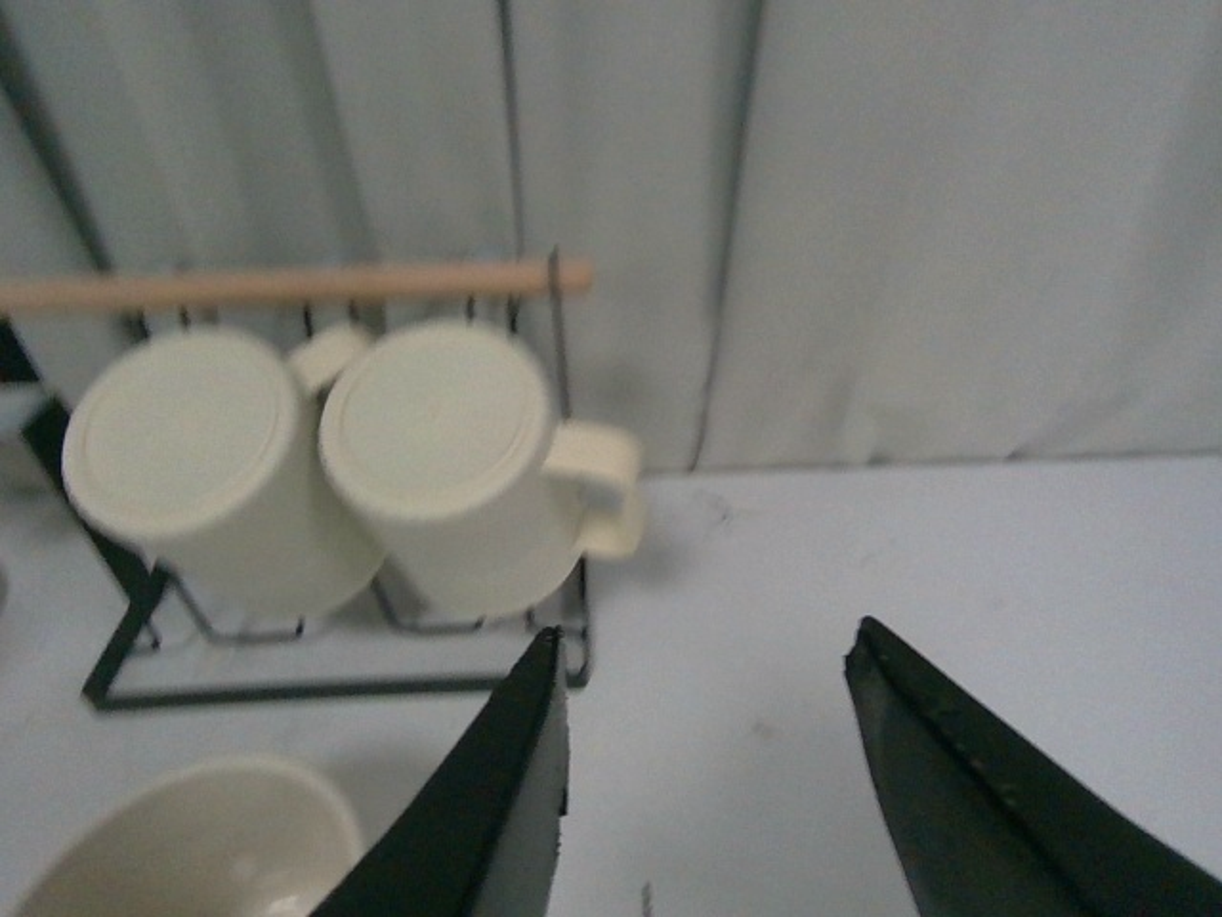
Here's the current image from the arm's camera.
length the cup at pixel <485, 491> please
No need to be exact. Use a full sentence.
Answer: A ruler laid along the cup at pixel <485, 491> would read about 111 millimetres.
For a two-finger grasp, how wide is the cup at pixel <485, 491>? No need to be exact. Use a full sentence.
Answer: The real-world width of the cup at pixel <485, 491> is close to 72 millimetres.
